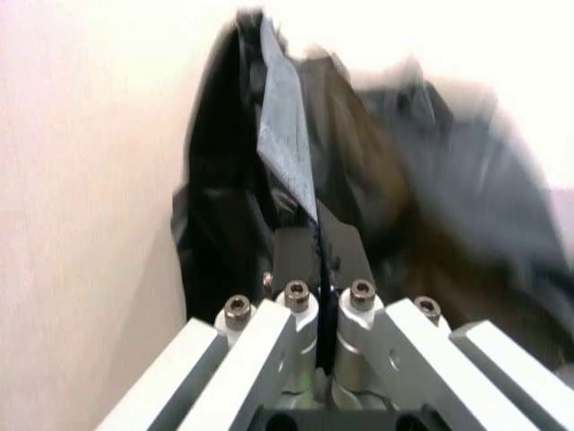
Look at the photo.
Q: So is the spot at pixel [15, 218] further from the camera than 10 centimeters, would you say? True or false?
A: True.
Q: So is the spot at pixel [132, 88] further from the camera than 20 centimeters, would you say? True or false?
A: True.
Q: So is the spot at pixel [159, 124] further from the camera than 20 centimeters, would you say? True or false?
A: True.
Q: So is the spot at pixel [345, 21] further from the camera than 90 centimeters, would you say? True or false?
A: False.
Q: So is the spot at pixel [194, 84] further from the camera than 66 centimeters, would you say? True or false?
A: False.
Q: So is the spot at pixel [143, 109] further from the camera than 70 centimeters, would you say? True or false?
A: False.
